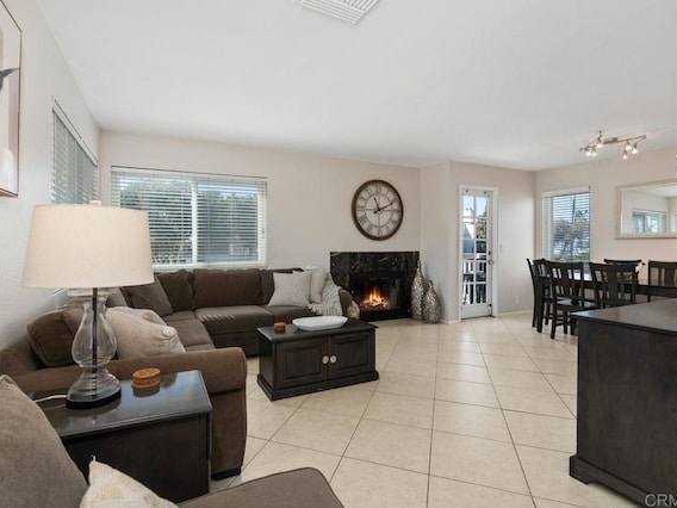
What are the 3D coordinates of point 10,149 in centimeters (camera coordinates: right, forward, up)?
(-143, 149, 45)

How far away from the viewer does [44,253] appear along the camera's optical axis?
3.59ft

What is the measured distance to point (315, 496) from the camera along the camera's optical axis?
104cm

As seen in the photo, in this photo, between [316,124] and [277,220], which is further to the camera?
[277,220]

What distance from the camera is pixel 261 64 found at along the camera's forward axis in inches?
99.5

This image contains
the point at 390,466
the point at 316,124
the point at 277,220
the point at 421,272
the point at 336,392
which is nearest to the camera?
the point at 390,466

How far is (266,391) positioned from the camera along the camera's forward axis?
2800mm

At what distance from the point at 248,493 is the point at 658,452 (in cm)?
171

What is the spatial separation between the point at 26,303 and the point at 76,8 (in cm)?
161

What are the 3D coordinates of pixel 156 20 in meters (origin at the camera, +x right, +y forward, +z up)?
(-1.05, 2.02, 1.35)

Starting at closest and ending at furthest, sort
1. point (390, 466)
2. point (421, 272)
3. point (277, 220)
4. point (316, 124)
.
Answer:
point (390, 466)
point (316, 124)
point (277, 220)
point (421, 272)

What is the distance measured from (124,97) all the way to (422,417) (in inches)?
138

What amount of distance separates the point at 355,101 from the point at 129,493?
10.3 feet

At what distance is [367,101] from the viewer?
3.21 meters

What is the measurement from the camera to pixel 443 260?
5.52 metres

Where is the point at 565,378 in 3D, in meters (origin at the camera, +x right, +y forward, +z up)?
(1.96, 3.20, -1.08)

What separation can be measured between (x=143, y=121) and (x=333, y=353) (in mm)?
3004

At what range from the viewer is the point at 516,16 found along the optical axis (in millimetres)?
2038

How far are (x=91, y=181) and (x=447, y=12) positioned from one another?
11.3 feet

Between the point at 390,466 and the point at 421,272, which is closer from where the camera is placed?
the point at 390,466

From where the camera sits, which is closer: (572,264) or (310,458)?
(310,458)

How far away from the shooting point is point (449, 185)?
546 centimetres

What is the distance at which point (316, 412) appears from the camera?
252 centimetres
